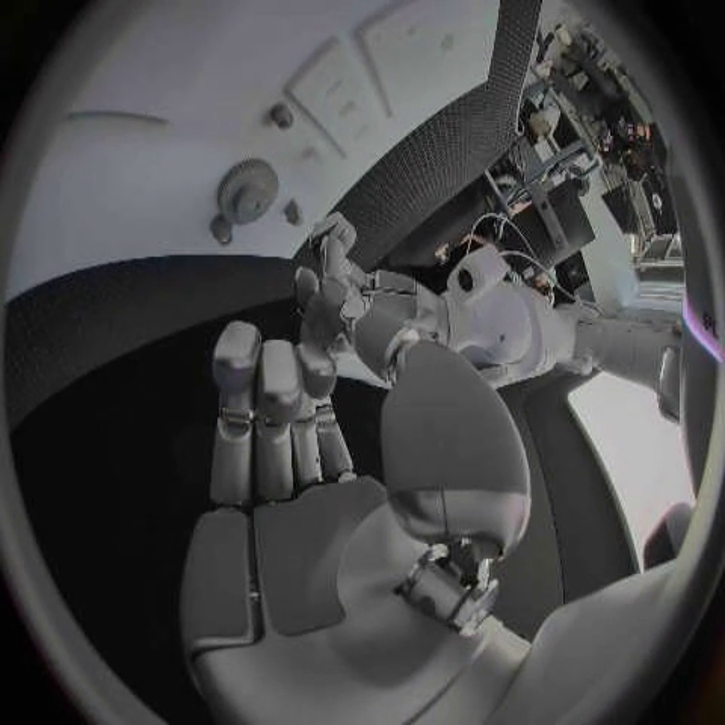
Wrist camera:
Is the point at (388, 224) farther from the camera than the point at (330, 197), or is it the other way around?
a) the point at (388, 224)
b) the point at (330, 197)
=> a
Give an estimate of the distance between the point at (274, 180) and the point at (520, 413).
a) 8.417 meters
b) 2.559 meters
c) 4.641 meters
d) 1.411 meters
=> b
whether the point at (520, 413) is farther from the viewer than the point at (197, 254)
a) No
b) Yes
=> b
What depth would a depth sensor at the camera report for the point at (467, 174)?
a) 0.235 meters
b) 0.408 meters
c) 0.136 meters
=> b
